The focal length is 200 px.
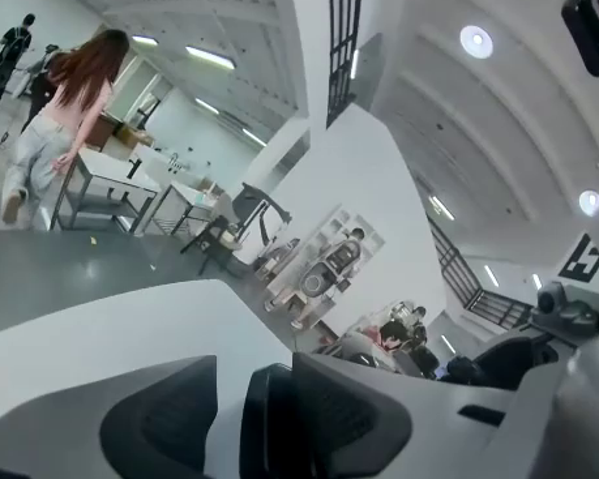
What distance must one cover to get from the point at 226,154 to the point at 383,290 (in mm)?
6205

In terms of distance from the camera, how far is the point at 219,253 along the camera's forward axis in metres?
2.378

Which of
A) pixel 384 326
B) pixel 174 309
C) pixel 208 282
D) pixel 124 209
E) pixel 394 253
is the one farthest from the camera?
pixel 394 253

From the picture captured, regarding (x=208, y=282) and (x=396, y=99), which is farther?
(x=396, y=99)

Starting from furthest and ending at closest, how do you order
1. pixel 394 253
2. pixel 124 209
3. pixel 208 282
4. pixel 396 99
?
1. pixel 396 99
2. pixel 394 253
3. pixel 124 209
4. pixel 208 282

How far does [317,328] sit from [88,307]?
3697 millimetres

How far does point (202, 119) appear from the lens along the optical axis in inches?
236.84

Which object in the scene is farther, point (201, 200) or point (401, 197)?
point (401, 197)

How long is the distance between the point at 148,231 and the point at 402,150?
8.332 metres

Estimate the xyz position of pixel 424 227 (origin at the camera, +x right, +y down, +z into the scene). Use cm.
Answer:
(235.6, -24.4, 356.0)

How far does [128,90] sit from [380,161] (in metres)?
7.501

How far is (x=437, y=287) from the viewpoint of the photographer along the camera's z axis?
11.689ft

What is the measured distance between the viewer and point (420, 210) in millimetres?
3564

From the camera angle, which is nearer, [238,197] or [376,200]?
[238,197]

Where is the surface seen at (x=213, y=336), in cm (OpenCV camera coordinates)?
(-16.9, 19.7, 34.4)

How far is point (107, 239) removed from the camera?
111.8cm

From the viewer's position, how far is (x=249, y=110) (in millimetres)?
4727

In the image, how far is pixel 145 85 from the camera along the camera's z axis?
4377 mm

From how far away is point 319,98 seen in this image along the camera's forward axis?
2.597m

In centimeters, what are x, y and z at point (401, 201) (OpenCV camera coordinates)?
(187.9, -70.2, 356.9)

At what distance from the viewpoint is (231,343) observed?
365mm

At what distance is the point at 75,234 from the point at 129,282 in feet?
1.915

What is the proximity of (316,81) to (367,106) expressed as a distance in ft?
13.901
